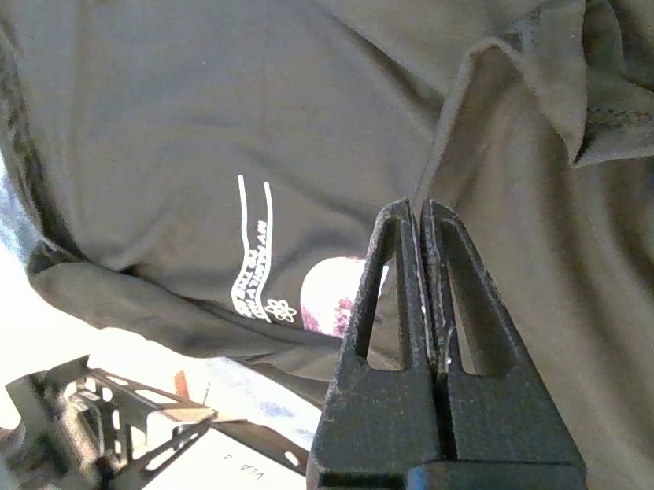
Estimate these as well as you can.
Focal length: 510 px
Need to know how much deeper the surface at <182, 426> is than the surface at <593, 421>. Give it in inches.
Approximately 15.9 inches.
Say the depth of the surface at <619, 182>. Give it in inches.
Approximately 5.9 inches.
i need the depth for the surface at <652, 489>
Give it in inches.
Approximately 6.6 inches.
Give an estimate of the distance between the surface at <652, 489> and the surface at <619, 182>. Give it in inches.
Approximately 4.3 inches.
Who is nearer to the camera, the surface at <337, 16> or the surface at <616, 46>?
The surface at <616, 46>.
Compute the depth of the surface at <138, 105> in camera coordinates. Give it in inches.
Approximately 13.5 inches.
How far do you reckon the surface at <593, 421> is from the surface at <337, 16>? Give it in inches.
Approximately 7.2 inches.
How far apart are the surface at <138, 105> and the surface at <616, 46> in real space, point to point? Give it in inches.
Approximately 11.5 inches.
